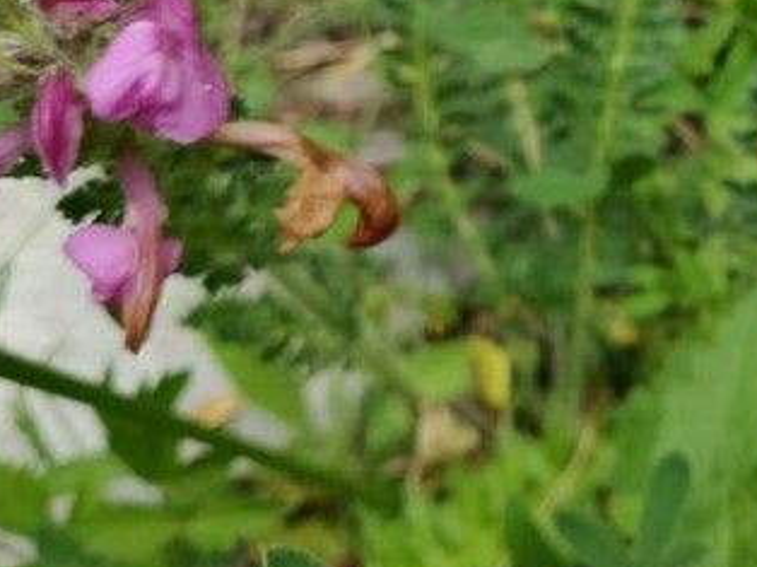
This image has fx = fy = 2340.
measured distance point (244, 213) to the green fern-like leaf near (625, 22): 62 millimetres
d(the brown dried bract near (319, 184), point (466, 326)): 106 millimetres
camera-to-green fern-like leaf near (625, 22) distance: 296 millimetres
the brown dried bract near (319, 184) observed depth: 243 millimetres
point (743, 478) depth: 272 millimetres
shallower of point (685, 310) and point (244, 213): Point (244, 213)
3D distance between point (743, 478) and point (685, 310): 57 millimetres
